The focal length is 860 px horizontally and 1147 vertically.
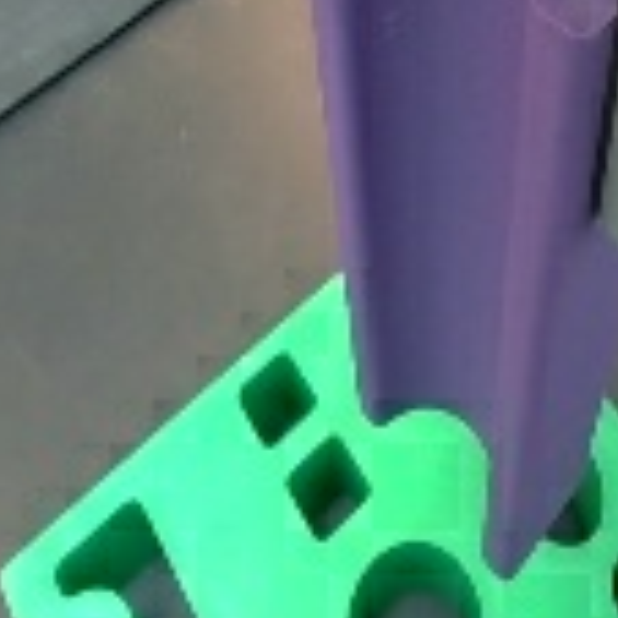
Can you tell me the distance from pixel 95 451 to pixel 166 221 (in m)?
0.104

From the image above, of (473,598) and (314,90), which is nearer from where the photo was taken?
(473,598)

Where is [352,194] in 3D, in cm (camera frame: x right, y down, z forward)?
(0.9, -1.8, 17.8)

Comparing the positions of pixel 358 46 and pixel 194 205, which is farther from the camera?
pixel 194 205

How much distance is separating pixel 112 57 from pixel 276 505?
278 millimetres

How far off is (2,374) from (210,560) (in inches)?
6.57

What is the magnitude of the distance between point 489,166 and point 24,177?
1.338 ft

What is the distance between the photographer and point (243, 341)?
45.6 cm

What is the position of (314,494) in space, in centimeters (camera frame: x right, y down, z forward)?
(0.4, 6.2, 39.3)

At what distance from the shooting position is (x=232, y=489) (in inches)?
14.63

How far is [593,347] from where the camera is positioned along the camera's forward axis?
0.548 feet

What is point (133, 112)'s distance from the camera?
20.81 inches

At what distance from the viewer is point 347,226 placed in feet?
0.611

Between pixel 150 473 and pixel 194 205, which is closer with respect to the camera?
pixel 150 473

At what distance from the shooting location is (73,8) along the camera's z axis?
54.4 cm

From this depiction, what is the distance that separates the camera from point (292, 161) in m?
0.499

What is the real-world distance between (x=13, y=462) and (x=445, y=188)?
1.083 ft

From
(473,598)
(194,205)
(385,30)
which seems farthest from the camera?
(194,205)

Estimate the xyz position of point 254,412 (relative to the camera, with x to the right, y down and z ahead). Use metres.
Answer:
(-0.024, 0.035, 0.406)

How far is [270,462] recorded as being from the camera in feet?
1.225

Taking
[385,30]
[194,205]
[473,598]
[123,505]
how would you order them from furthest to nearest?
[194,205] > [123,505] > [473,598] > [385,30]

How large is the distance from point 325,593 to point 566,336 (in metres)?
0.217

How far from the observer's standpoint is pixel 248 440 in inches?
14.91
